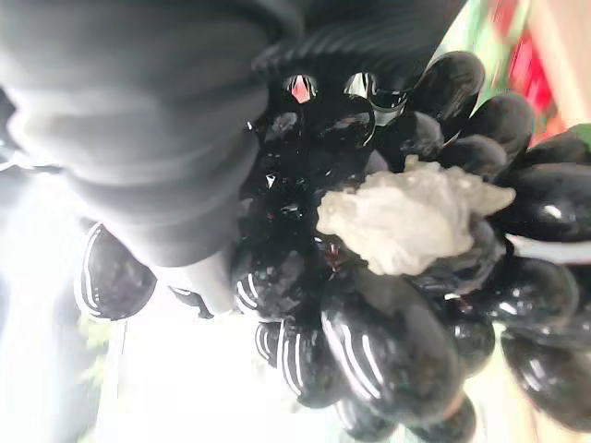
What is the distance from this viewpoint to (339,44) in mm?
67

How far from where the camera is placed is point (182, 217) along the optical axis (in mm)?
62

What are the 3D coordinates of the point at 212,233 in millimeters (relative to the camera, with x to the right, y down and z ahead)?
(-17, -1, 70)

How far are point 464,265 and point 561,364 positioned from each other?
1.57 inches

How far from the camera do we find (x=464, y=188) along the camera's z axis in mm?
68

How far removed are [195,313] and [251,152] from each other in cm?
6.1

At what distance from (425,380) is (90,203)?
0.075m

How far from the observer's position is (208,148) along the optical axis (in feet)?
0.176

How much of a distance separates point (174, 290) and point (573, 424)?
114 millimetres

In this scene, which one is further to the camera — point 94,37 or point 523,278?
point 523,278

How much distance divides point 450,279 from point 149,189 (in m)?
0.070

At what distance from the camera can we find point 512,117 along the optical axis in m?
0.090

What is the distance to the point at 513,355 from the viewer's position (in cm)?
8.3

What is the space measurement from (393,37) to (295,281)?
0.064m

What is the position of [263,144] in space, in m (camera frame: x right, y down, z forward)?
(-0.006, -0.029, 0.094)

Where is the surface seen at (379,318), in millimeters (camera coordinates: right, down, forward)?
(21, 18, 63)

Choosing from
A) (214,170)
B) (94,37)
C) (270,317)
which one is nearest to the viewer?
(94,37)

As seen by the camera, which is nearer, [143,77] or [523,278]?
[143,77]

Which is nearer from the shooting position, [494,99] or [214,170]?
[214,170]

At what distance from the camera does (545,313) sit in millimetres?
68

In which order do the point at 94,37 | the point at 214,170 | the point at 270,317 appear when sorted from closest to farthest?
1. the point at 94,37
2. the point at 214,170
3. the point at 270,317

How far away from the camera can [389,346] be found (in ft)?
0.201

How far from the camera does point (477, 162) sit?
8.1cm
